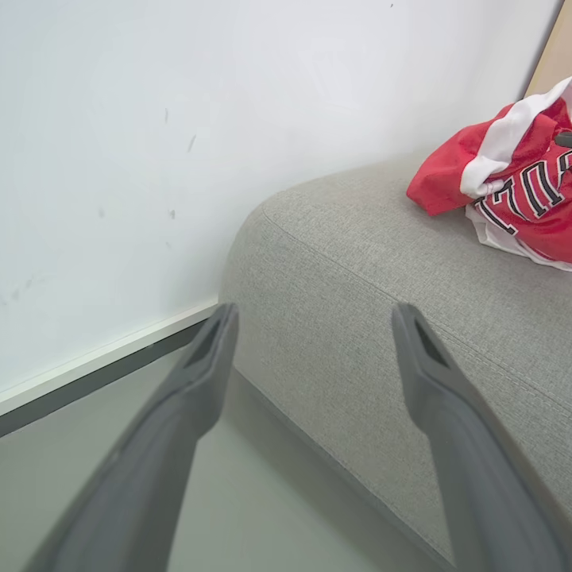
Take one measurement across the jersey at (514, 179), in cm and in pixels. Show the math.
Real span ≈ 15.7 cm
Edges: (488, 121), (555, 267)
Span in the image = √((555 - 488)² + (267 - 121)²) = 161 px
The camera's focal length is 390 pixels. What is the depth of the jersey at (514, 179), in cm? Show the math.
Depth = focal length · real span / span in the image = 390 · 15.7 / 161 = 38.0 cm
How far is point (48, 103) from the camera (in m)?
0.342
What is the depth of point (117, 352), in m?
0.564
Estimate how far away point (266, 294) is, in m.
0.426
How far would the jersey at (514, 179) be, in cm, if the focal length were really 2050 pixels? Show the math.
Depth = focal length · real span / span in the image = 2050 · 15.7 / 161 = 199.9 cm
